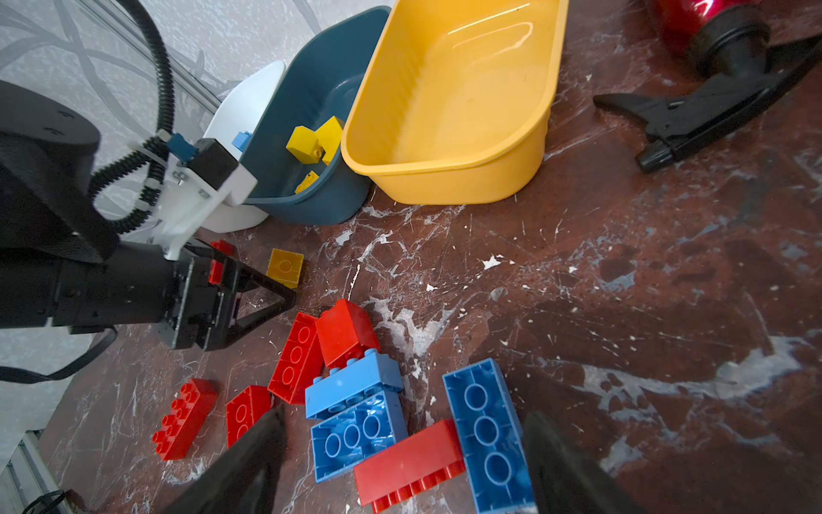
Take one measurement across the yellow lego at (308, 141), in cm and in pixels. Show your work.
True size ≈ 3.8 cm
Endpoints: (298, 159), (314, 132)
Size in pixels = √((314 - 298)² + (159 - 132)²) = 31 px
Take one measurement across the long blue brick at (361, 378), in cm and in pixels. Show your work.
True size ≈ 6.9 cm
Endpoints: (306, 399), (398, 364)
Size in pixels = √((398 - 306)² + (399 - 364)²) = 98 px
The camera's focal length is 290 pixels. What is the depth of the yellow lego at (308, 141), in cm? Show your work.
Depth = focal length · true size / size in pixels = 290 · 3.8 / 31 = 35.5 cm
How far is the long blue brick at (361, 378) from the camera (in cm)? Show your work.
Depth = focal length · true size / size in pixels = 290 · 6.9 / 98 = 20.4 cm
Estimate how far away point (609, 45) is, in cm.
23.6
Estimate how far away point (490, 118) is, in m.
0.263
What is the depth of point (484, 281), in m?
0.210
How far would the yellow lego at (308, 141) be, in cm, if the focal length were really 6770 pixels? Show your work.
Depth = focal length · true size / size in pixels = 6770 · 3.8 / 31 = 829.9 cm
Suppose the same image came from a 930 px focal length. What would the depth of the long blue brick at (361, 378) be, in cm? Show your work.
Depth = focal length · true size / size in pixels = 930 · 6.9 / 98 = 65.5 cm
